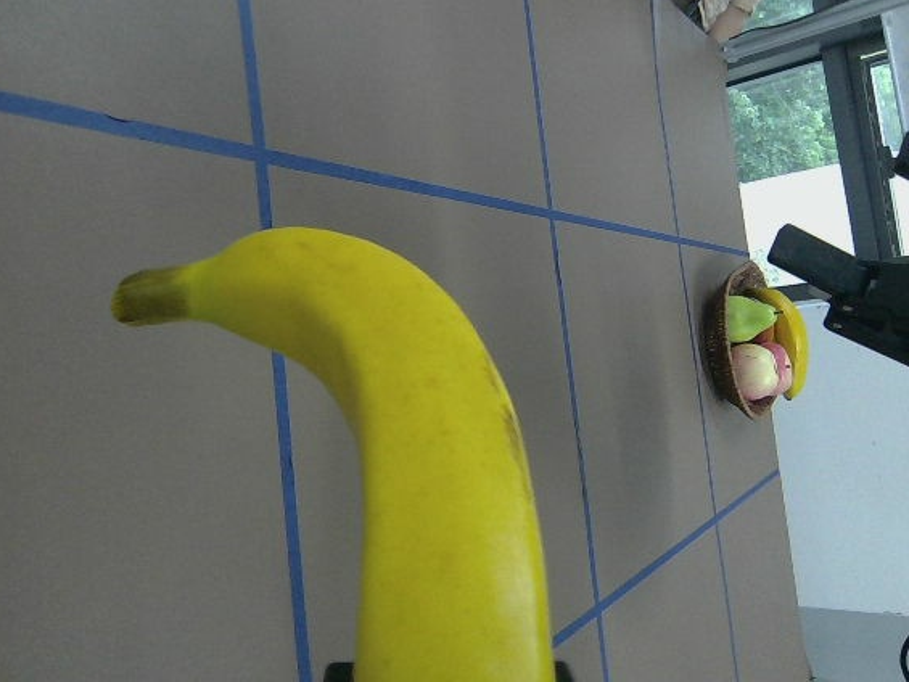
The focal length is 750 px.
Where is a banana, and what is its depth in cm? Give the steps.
Position in the image: (792, 336)
Opposite edges: (770, 288), (804, 387)
Size in the image = sqrt((804 - 770)**2 + (387 - 288)**2) = 105 px
Actual size ~ 16.6 cm
Distance from the camera = focal length * actual size / size in the image = 750 * 16.6 / 105 = 118.6 cm
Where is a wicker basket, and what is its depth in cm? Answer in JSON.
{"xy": [745, 279], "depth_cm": 123.3}
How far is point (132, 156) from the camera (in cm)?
39.7
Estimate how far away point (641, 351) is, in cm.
92.1
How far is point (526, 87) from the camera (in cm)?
77.1
